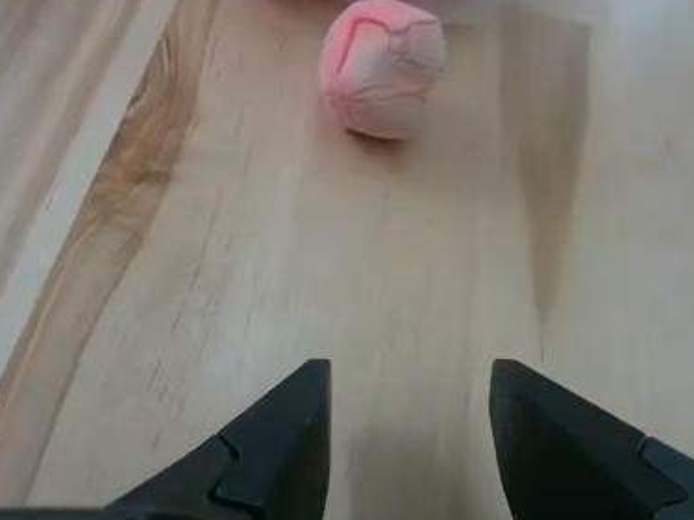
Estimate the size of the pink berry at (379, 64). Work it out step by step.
Real size ≈ 3.1 cm
Edges: (357, 133), (401, 2)
Apparent size = √((401 - 357)² + (133 - 2)²) = 138 px
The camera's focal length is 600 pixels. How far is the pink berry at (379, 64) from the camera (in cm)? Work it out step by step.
Depth = focal length × real size / apparent size = 600 × 3.1 / 138 = 13.5 cm
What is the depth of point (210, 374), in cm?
11.3
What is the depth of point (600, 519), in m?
0.067
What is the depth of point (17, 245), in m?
0.116
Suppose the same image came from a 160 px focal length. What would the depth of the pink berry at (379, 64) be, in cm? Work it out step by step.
Depth = focal length × real size / apparent size = 160 × 3.1 / 138 = 3.6 cm
